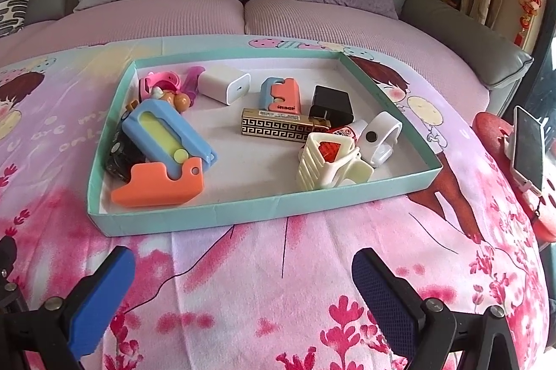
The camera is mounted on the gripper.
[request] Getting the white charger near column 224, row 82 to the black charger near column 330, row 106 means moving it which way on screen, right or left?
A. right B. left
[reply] A. right
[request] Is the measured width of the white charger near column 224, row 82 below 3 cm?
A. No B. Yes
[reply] A. No
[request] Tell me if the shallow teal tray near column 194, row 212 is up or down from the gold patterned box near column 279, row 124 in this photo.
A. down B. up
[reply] A. down
